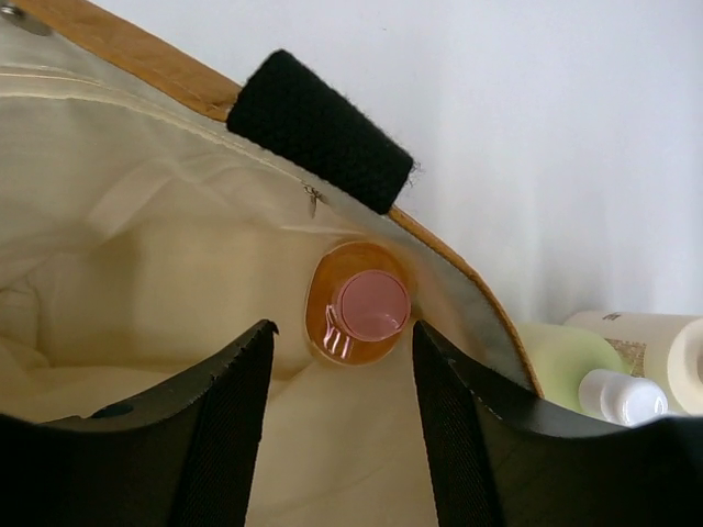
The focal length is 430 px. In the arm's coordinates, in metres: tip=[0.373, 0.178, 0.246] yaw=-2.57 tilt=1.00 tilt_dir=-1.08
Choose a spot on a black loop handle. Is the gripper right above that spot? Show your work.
Black loop handle: pixel (322, 129)
Going straight down, the gripper lands at: (330, 324)
Gap right in the picture: about -0.012 m
Gap up in the picture: about 0.037 m
Picture right, in the arm's axes = (cos(yaw), sin(yaw)) = (cos(-2.57), sin(-2.57)) = (-0.841, -0.541)
Picture up, in the arm's axes = (-sin(yaw), cos(yaw)) = (0.541, -0.841)
Move = gap right * picture right + gap up * picture up = -0.012 * (-0.841, -0.541) + 0.037 * (0.541, -0.841) = (0.030, -0.025) m
Target = tip + move = (0.373, 0.178) + (0.030, -0.025) = (0.403, 0.153) m
Distance to move = sqrt(0.030^2 + (-0.025)^2) = 0.039 m
Lined up (within 0.02 m)? 0.039 >= 0.02, so no
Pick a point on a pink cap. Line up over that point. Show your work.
Pink cap: pixel (359, 304)
Going straight down, the gripper lands at: (330, 324)
Gap right in the picture: about 0.011 m
Gap up in the picture: about 0.008 m
Picture right, in the arm's axes = (cos(yaw), sin(yaw)) = (cos(-2.57), sin(-2.57)) = (-0.841, -0.541)
Picture up, in the arm's axes = (-sin(yaw), cos(yaw)) = (0.541, -0.841)
Move = gap right * picture right + gap up * picture up = 0.011 * (-0.841, -0.541) + 0.008 * (0.541, -0.841) = (-0.005, -0.013) m
Target = tip + move = (0.373, 0.178) + (-0.005, -0.013) = (0.368, 0.165) m
Distance to move = sqrt((-0.005)^2 + (-0.013)^2) = 0.014 m
Lined up before the move (within 0.02 m)? 0.014 < 0.02, so yes
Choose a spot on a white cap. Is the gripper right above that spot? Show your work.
White cap: pixel (624, 397)
Going straight down, the gripper lands at: (330, 324)
Gap right in the picture: about 0.162 m
Gap up in the picture: about -0.040 m
Picture right, in the arm's axes = (cos(yaw), sin(yaw)) = (cos(-2.57), sin(-2.57)) = (-0.841, -0.541)
Picture up, in the arm's axes = (-sin(yaw), cos(yaw)) = (0.541, -0.841)
Move = gap right * picture right + gap up * picture up = 0.162 * (-0.841, -0.541) + (-0.040) * (0.541, -0.841) = (-0.158, -0.054) m
Target = tip + move = (0.373, 0.178) + (-0.158, -0.054) = (0.215, 0.124) m
Distance to move = sqrt((-0.158)^2 + (-0.054)^2) = 0.167 m
Lined up (within 0.02 m)? 0.167 >= 0.02, so no
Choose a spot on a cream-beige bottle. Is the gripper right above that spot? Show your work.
Cream-beige bottle: pixel (643, 335)
Going straight down, the gripper lands at: (330, 324)
Gap right in the picture: about 0.232 m
Gap up in the picture: about -0.010 m
Picture right, in the arm's axes = (cos(yaw), sin(yaw)) = (cos(-2.57), sin(-2.57)) = (-0.841, -0.541)
Picture up, in the arm's axes = (-sin(yaw), cos(yaw)) = (0.541, -0.841)
Move = gap right * picture right + gap up * picture up = 0.232 * (-0.841, -0.541) + (-0.010) * (0.541, -0.841) = (-0.201, -0.117) m
Target = tip + move = (0.373, 0.178) + (-0.201, -0.117) = (0.172, 0.061) m
Distance to move = sqrt((-0.201)^2 + (-0.117)^2) = 0.233 m
Lined up (within 0.02 m)? 0.233 >= 0.02, so no
